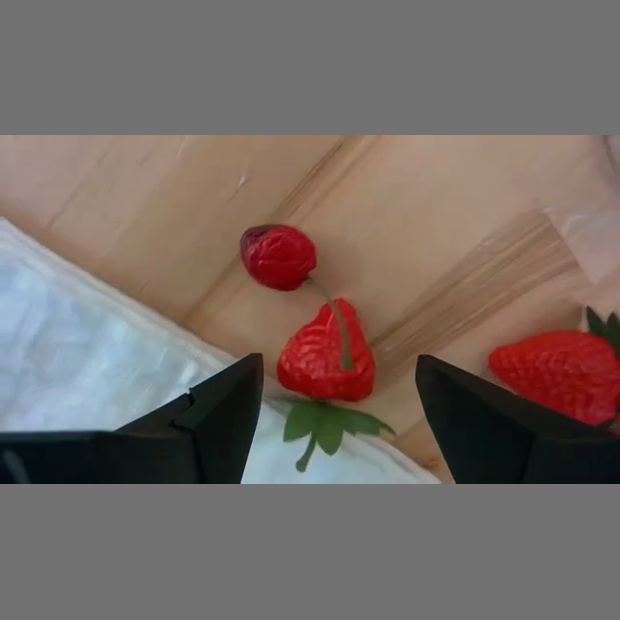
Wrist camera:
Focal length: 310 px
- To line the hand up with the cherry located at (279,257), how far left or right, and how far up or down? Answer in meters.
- The move is 0.020 metres to the left and 0.039 metres up.
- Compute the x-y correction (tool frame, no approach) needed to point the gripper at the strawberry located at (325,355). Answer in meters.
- 0.006 metres to the left and 0.007 metres up in the end effector's frame.
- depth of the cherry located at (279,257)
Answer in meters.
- The cherry located at (279,257) sits about 0.091 metres away.
